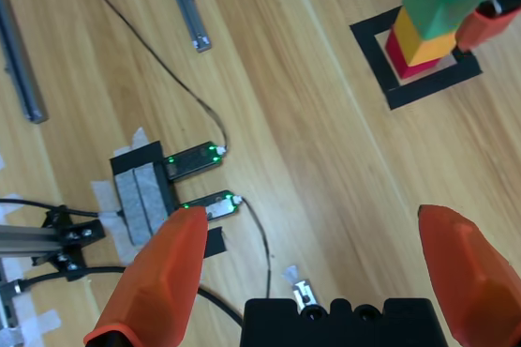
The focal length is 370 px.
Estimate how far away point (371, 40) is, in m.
0.380
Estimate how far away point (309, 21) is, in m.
0.386
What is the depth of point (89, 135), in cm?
38.0
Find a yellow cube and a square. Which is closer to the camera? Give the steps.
Yellow cube: pixel (418, 50), depth ≈ 31.0 cm
Square: pixel (399, 96), depth ≈ 37.1 cm
Comparison: 31.0 < 37.1
Answer: yellow cube
